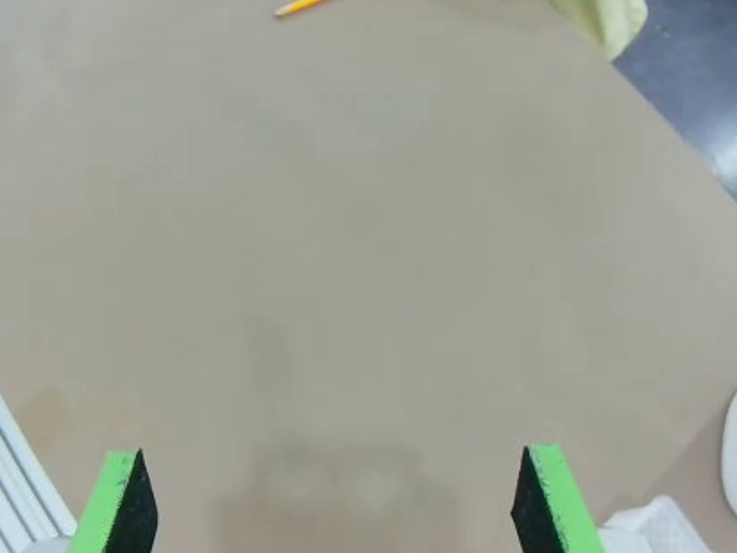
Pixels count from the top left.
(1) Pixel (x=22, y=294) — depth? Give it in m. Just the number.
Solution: 0.466
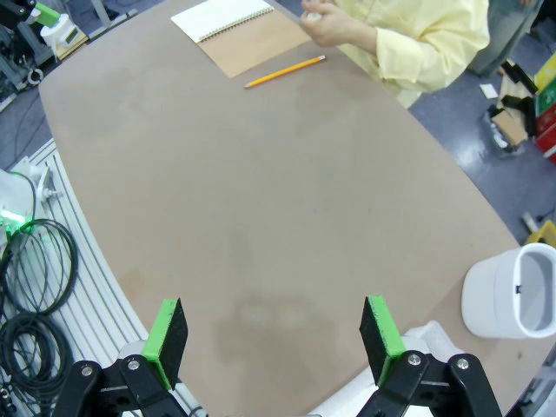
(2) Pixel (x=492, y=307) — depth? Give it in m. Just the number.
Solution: 0.361
